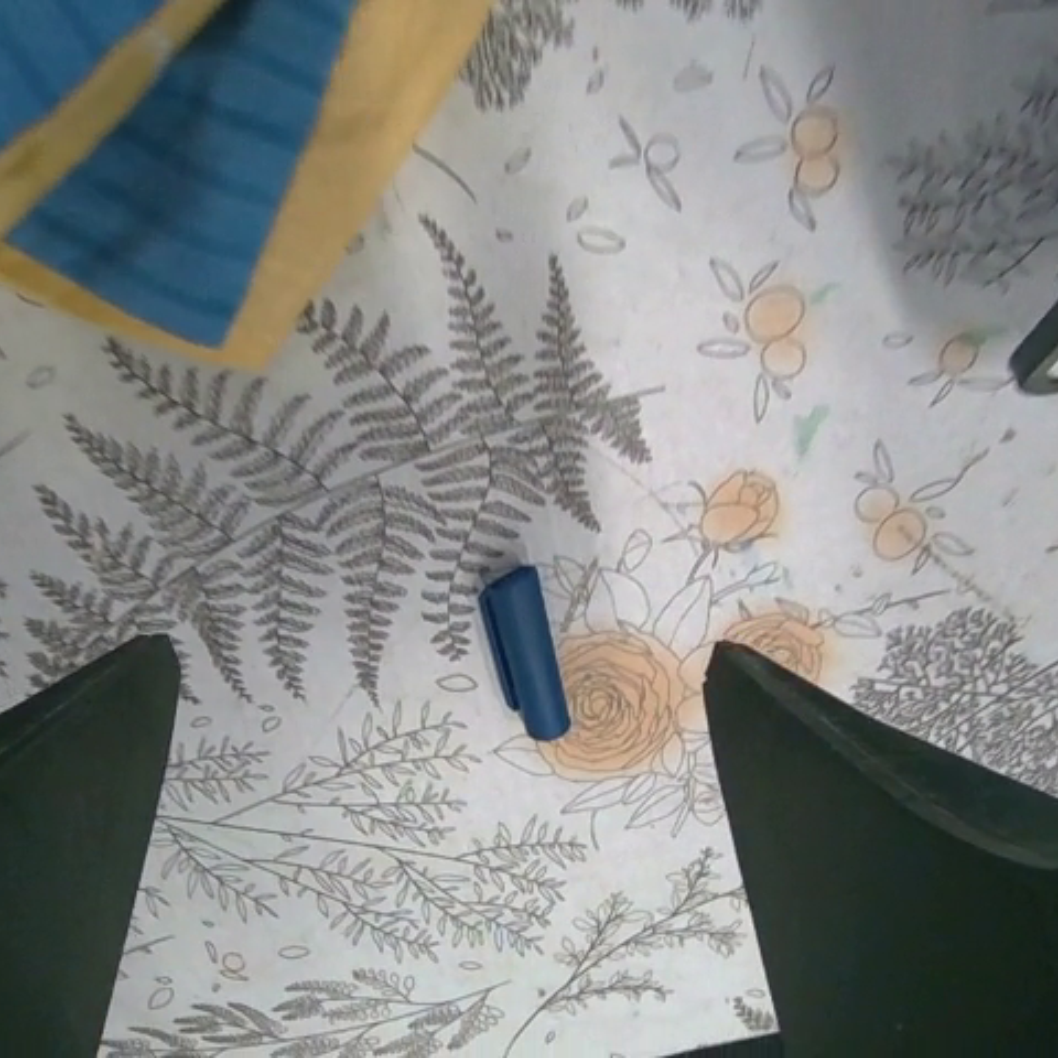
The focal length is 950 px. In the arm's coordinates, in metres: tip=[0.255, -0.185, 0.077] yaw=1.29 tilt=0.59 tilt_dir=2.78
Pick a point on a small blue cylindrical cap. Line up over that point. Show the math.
Small blue cylindrical cap: at (527, 649)
Going straight down, the gripper lands at: (434, 536)
Error right in the picture ~ 0.021 m
Error up in the picture ~ -0.024 m
Picture right, in the arm's axes = (cos(yaw), sin(yaw)) = (cos(1.29), sin(1.29)) = (0.277, 0.961)
Picture up, in the arm's axes = (-sin(yaw), cos(yaw)) = (-0.961, 0.277)
Move = error right * picture right + error up * picture up = 0.021 * (0.277, 0.961) + (-0.024) * (-0.961, 0.277) = (0.029, 0.014) m
Target = tip + move = (0.255, -0.185) + (0.029, 0.014) = (0.284, -0.171) m
Length of the move = sqrt(0.029**2 + 0.014**2) = 0.032 m
Lined up to begin with (within 0.02 m)? 0.032 >= 0.02, so no
